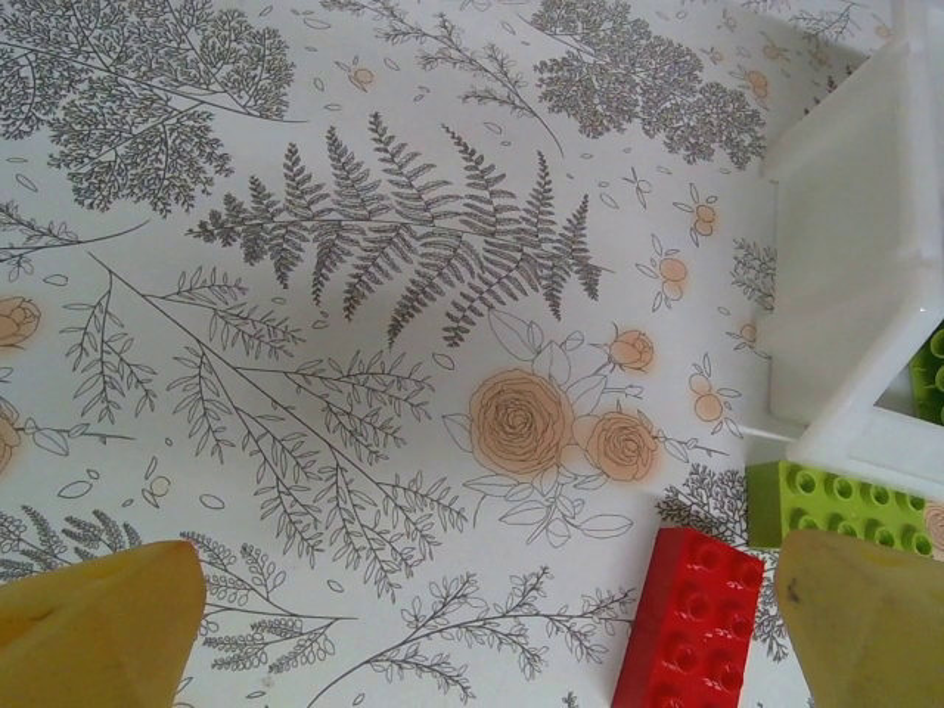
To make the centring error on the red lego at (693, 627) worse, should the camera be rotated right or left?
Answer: left
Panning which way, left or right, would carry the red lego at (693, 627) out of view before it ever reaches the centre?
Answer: left
